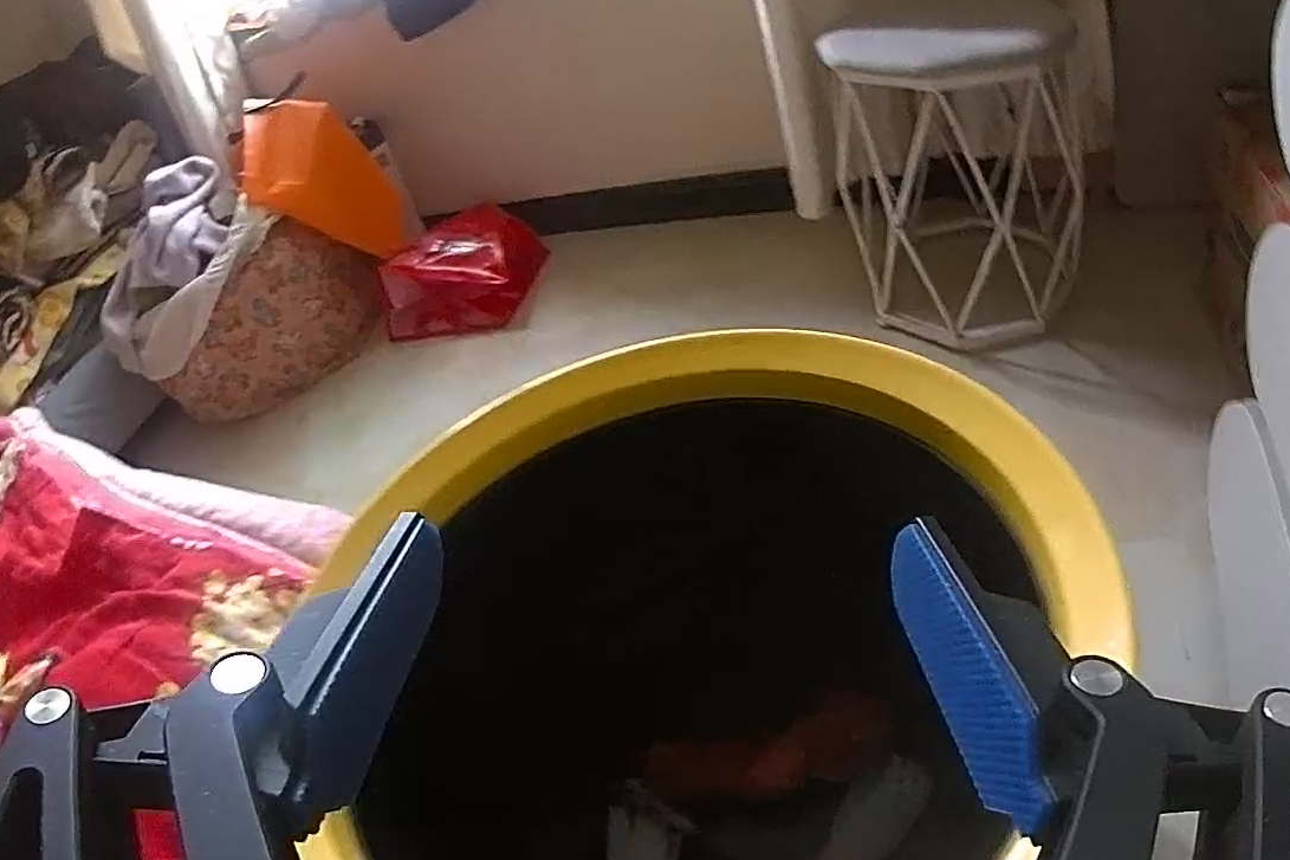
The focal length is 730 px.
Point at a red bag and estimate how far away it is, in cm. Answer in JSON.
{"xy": [466, 277], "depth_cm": 137.6}
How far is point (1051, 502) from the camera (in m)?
0.184
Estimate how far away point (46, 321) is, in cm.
122.7
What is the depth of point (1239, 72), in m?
0.840
